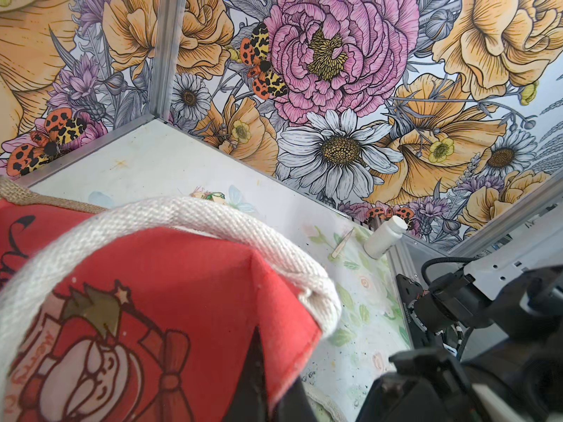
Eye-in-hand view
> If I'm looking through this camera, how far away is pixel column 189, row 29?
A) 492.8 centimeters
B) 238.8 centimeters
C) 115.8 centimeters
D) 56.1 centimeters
D
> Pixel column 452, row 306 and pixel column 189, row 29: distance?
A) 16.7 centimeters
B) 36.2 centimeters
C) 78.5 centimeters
C
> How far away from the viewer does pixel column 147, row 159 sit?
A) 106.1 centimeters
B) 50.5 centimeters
B
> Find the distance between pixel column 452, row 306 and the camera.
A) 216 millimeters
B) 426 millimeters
B
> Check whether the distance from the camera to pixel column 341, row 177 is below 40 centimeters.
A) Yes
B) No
B
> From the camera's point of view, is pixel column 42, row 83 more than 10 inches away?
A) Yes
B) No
A
